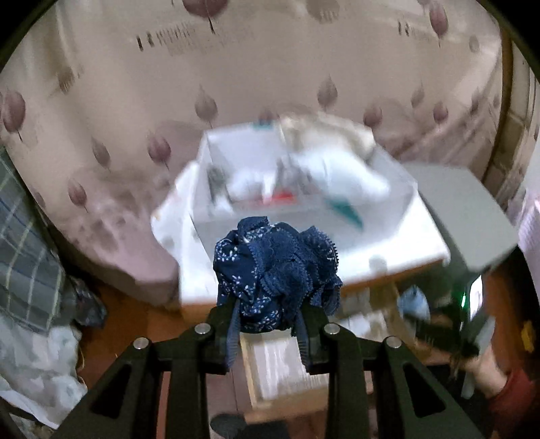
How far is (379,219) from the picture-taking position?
25.3cm

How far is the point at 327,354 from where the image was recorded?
69 mm

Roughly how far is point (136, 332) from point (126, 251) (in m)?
0.39

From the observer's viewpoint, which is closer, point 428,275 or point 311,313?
point 311,313

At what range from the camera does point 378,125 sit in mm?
479

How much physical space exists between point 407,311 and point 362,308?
160mm

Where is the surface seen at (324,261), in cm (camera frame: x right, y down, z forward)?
(3.2, 1.6, 11.0)

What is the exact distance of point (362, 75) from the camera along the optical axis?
0.35 m

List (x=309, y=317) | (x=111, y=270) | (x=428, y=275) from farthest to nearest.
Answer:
1. (x=111, y=270)
2. (x=428, y=275)
3. (x=309, y=317)

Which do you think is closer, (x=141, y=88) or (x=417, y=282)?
(x=141, y=88)

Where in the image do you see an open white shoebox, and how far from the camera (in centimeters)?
(297, 189), 30.5 centimeters

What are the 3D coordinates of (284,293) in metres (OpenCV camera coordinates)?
(0.009, 0.030, 0.098)

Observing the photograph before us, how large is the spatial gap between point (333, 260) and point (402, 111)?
605 millimetres

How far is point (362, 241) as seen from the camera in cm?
28.8

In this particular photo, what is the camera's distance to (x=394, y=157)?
0.55 metres

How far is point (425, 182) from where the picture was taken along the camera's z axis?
449 millimetres

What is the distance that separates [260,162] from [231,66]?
0.752 feet

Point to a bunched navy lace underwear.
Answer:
(275, 272)

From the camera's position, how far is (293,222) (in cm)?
22.7
